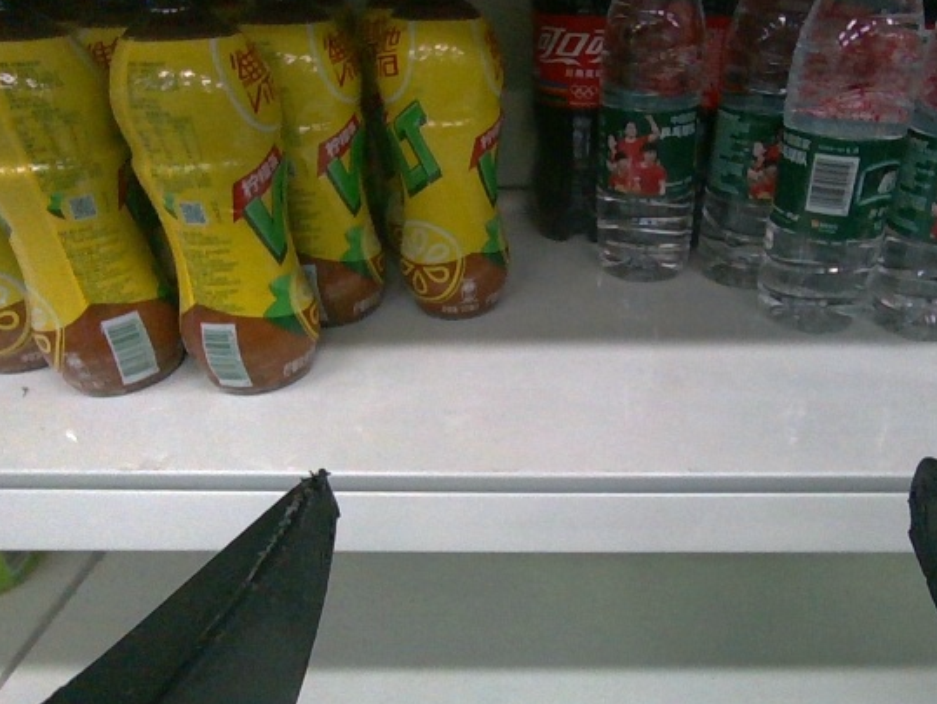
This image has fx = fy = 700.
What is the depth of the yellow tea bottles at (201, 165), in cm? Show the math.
Actual span ≈ 6.3 cm
Edges: (141, 184), (282, 141)
Apparent span = sqrt((282 - 141)^2 + (184 - 141)^2) = 147 px
Distance from the camera = focal length * actual span / apparent span = 700 * 6.3 / 147 = 30.0 cm
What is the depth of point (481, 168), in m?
0.389
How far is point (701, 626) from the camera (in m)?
0.544
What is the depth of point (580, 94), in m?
0.470
